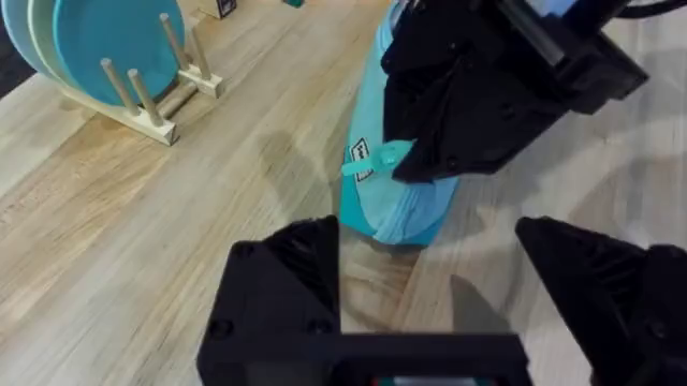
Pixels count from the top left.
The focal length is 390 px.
- Tell me: the spot at 413,146 or the wooden peg rack at 154,121, which is nearer the camera?
= spot at 413,146
- Tell me the distance from the viewpoint to the spot at 156,352. In cm, please.
= 26.1
- Find the distance between the teal disc at 102,39 and the camera. In cm, please.
= 30.2
- please estimate depth for the bag at 392,204
In cm, please.
= 26.5
